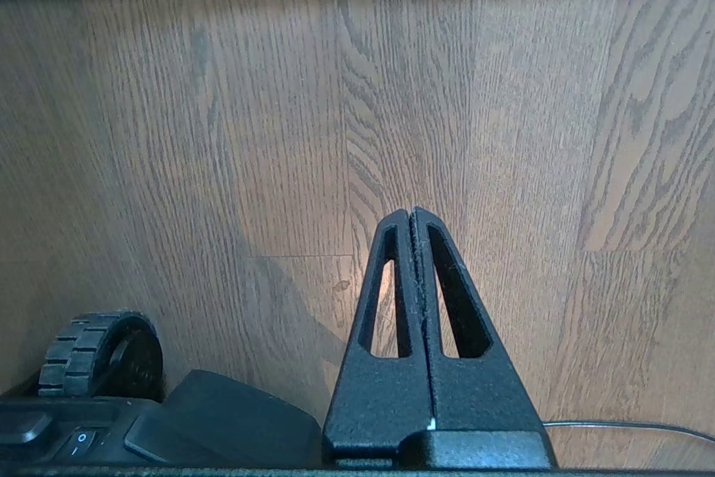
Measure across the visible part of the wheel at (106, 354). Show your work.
Actual span ~ 12.0 cm
Opposite edges: (47, 352), (161, 356)
Span in pixels = sqrt((161 - 47)**2 + (356 - 352)**2) = 114 px
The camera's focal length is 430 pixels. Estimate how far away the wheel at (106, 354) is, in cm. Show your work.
Depth = focal length * actual span / span in pixels = 430 * 12.0 / 114 = 45.3 cm
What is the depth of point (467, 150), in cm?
43.2
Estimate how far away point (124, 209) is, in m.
0.477
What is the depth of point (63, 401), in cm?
38.8
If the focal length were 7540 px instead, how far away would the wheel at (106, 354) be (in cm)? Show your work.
Depth = focal length * actual span / span in pixels = 7540 * 12.0 / 114 = 793.7 cm
